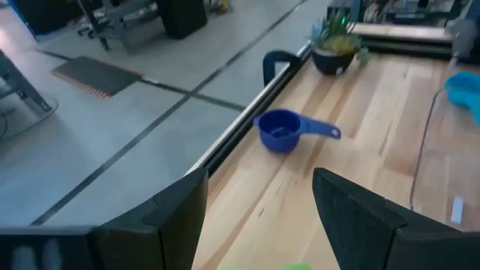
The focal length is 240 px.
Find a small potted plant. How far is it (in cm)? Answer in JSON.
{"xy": [335, 43], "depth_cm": 53.4}
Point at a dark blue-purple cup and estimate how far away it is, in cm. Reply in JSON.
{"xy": [282, 124], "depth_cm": 45.3}
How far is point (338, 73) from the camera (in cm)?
57.8
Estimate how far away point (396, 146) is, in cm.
40.1
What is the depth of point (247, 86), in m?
2.27
